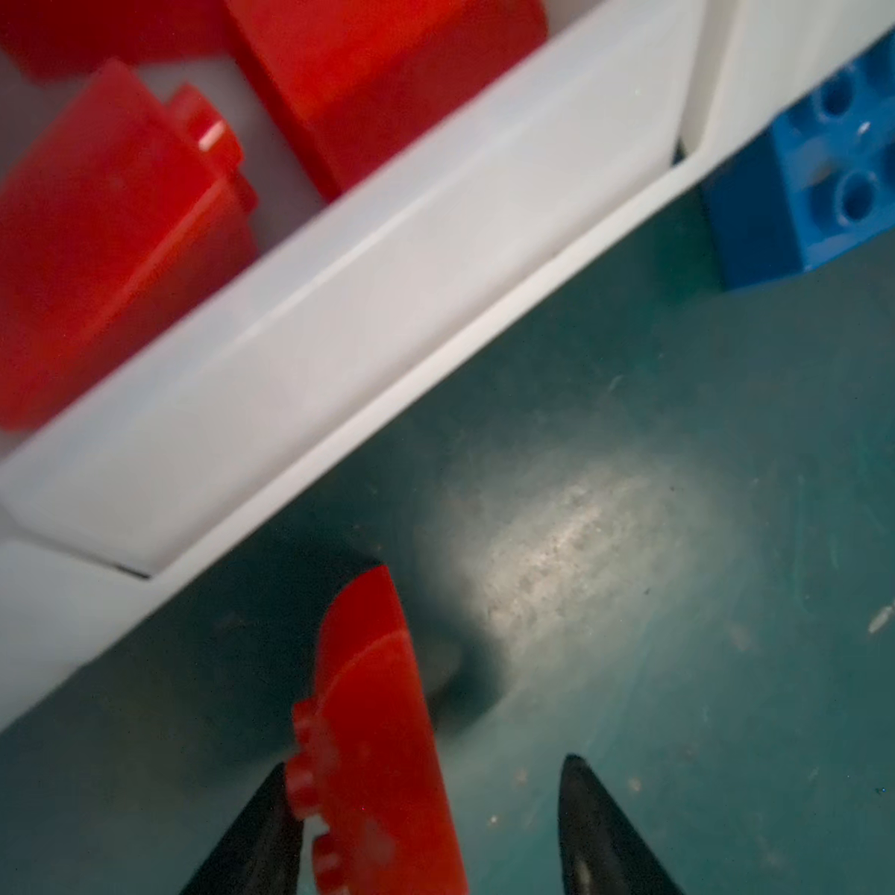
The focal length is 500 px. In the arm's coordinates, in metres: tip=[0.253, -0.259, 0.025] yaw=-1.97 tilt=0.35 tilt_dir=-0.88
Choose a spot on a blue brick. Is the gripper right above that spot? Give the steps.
Blue brick: at (847, 165)
Spot straight below the gripper: (425, 764)
Error right in the image ≈ 0.076 m
Error up in the image ≈ 0.101 m
Image right, in the arm's axes = (cos(yaw), sin(yaw)) = (cos(-1.97), sin(-1.97)) = (-0.389, -0.921)
Image up, in the arm's axes = (-sin(yaw), cos(yaw)) = (0.921, -0.389)
Move = error right × image right + error up × image up = 0.076 × (-0.389, -0.921) + 0.101 × (0.921, -0.389) = (0.063, -0.109) m
New position = tip + move = (0.253, -0.259) + (0.063, -0.109) = (0.316, -0.368) m
Distance to move = √(0.063² + (-0.109)²) = 0.126 m
Lined up (within 0.02 m)? 0.126 ≥ 0.02, so no
